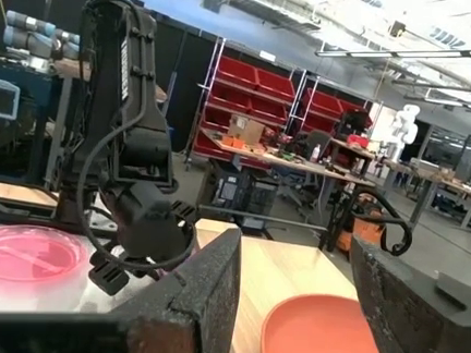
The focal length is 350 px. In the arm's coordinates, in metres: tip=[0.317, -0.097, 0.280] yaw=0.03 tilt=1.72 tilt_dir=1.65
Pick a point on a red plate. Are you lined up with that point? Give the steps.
Red plate: at (326, 331)
Where the gripper would land, going straight down: below the picture
Gap right in the picture ≈ 0.093 m
Gap up in the picture ≈ 0.170 m
Picture right, in the arm's axes = (cos(yaw), sin(yaw)) = (cos(0.03), sin(0.03)) = (1.000, 0.030)
Picture up, in the arm's axes = (-sin(yaw), cos(yaw)) = (-0.030, 1.000)
Move = gap right · picture right + gap up · picture up = 0.093 · (1.000, 0.030) + 0.170 · (-0.030, 1.000) = (0.088, 0.173) m
Target = tip + move = (0.317, -0.097) + (0.088, 0.173) = (0.405, 0.076) m
Length of the move = √(0.088² + 0.173²) = 0.194 m
Lined up (within 0.02 m)? 0.194 ≥ 0.02, so no
